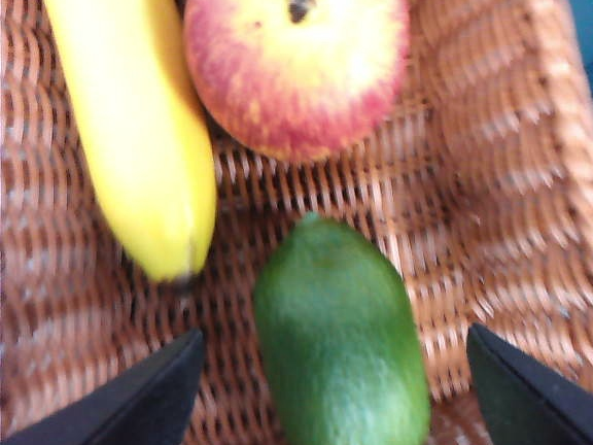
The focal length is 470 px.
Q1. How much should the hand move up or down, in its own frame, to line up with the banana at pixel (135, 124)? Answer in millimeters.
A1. up 50 mm

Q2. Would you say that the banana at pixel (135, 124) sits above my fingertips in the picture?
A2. yes

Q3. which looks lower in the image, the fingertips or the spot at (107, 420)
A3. the spot at (107, 420)

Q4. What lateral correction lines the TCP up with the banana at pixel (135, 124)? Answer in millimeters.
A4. left 64 mm

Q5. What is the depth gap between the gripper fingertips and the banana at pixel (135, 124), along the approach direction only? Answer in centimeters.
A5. about 4.3 cm

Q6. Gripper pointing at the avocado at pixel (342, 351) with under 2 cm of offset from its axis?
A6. yes

